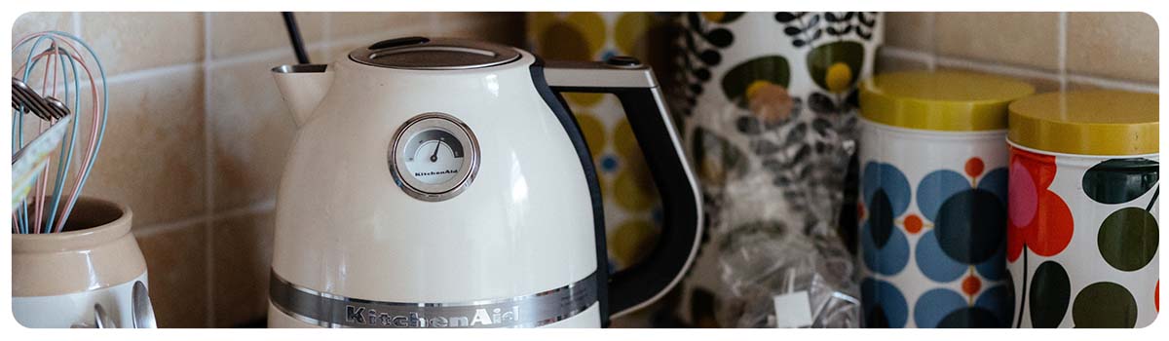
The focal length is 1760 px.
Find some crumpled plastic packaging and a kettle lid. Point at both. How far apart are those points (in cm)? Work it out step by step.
Crumpled plastic packaging: pixel (781, 216), depth ≈ 118.3 cm
Kettle lid: pixel (433, 54), depth ≈ 97.8 cm
Difference across the image ≈ 23.6 cm
Depth difference = 118.3 - 97.8 = 20.5 cm
Distance = √(difference across the image² + depth difference²) = √(23.6² + 20.5²) = 31.3 cm
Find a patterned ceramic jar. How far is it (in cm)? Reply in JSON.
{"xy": [768, 127], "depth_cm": 116.6}
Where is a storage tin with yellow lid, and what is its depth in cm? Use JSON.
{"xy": [935, 200], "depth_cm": 106.9}
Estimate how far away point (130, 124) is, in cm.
105.9
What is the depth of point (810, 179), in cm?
117.8
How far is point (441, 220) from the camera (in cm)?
93.4
